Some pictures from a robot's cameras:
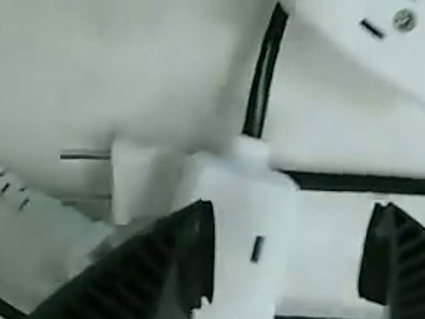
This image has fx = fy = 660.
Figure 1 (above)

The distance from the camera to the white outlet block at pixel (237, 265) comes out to 16.0 centimetres.
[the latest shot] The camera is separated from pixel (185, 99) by 17.7 centimetres.
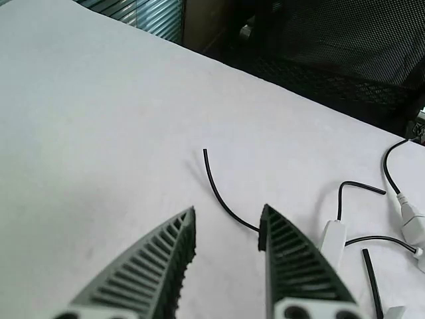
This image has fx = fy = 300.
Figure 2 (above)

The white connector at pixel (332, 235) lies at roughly 28.0 centimetres from the camera.
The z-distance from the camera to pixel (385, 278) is 29.8 centimetres.
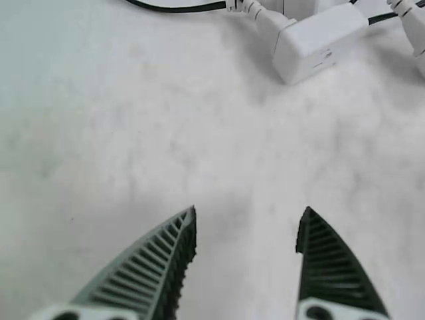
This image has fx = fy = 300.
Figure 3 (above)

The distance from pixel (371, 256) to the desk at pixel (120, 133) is 15.1 centimetres.
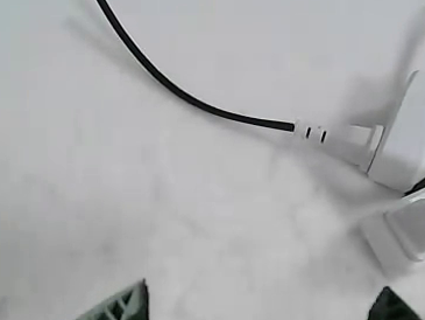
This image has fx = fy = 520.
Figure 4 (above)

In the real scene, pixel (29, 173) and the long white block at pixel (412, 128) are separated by 17.2 centimetres, point to point.
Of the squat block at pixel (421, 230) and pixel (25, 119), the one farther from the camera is pixel (25, 119).
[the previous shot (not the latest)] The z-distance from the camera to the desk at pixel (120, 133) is 18.2 centimetres.
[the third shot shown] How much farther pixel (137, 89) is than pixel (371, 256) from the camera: 4.5 centimetres.
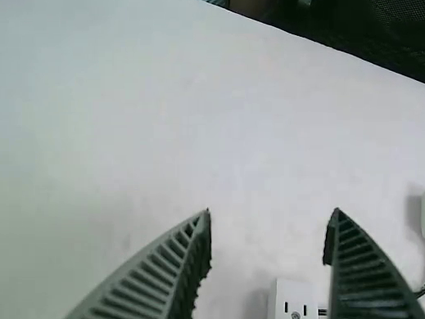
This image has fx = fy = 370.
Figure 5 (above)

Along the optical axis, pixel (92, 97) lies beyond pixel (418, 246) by 9.5 centimetres.
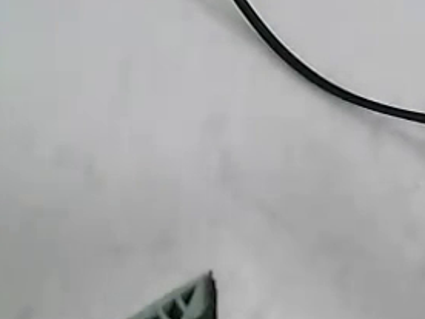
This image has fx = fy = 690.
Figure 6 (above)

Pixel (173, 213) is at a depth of 24.2 centimetres.
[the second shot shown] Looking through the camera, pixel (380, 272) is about 30.1 centimetres away.
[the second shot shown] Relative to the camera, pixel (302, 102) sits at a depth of 45.2 centimetres.
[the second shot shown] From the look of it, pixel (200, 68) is 46.6 centimetres from the camera.
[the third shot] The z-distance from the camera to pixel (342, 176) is 16.2 centimetres.
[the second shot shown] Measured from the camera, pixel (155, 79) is 43.1 centimetres away.
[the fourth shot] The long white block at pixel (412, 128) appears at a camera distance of 23.1 centimetres.
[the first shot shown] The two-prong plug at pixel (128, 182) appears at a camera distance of 17.7 centimetres.
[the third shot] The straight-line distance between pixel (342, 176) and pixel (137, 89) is 13.3 centimetres.
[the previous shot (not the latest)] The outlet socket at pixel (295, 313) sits 24.2 centimetres from the camera.
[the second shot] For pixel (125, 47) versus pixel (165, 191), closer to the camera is pixel (165, 191).
